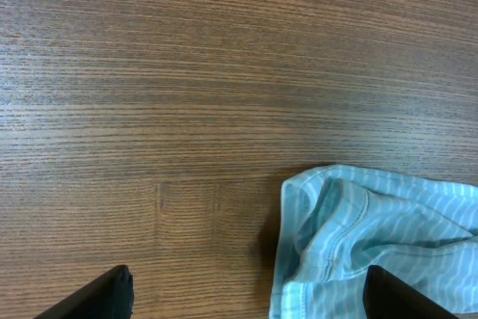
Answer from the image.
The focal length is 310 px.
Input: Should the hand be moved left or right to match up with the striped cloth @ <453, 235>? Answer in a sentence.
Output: Compared with the jaws, the striped cloth @ <453, 235> is off to the right.
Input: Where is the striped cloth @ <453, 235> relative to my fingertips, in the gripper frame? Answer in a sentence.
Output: The gripper should go 6.3 inches to the right, 3.2 inches down and 5.0 inches forward.
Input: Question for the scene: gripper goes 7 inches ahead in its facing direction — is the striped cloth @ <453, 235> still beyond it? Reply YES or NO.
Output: NO
